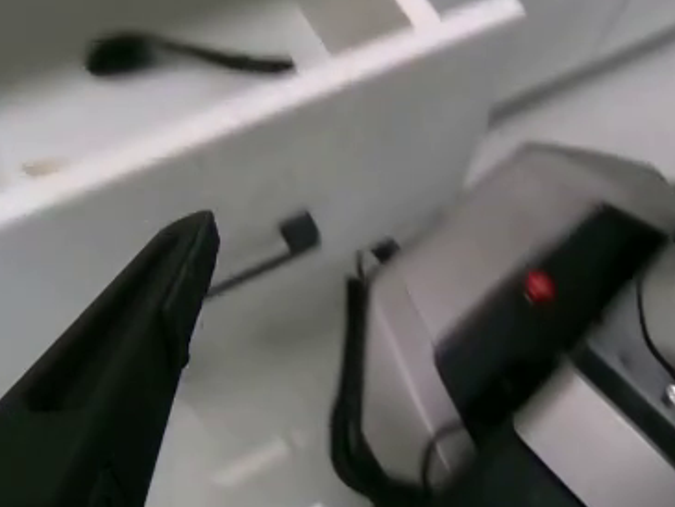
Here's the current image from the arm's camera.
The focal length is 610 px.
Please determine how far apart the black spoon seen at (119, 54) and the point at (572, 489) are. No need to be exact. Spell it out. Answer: Four hundred forty-one millimetres
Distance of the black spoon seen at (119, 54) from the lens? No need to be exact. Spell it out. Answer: Four hundred ninety-two millimetres
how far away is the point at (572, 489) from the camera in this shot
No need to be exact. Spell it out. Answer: Three hundred twelve millimetres
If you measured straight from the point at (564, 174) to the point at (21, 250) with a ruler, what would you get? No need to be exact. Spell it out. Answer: Five hundred nineteen millimetres
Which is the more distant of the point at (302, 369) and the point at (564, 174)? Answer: The point at (302, 369)
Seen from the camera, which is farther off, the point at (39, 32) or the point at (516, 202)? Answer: The point at (516, 202)
